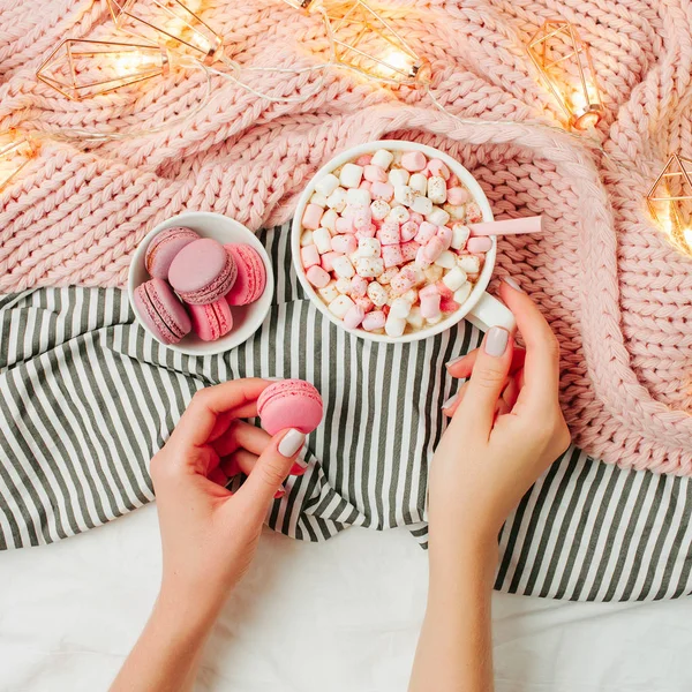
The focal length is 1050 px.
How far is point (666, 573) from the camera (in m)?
0.741
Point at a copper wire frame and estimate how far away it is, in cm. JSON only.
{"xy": [93, 51], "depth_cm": 73.6}
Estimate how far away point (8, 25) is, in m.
0.742
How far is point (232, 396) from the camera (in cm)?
68.5
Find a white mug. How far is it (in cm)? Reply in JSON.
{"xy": [478, 296], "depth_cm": 66.8}
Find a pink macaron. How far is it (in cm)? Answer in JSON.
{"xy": [202, 272], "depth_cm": 65.6}
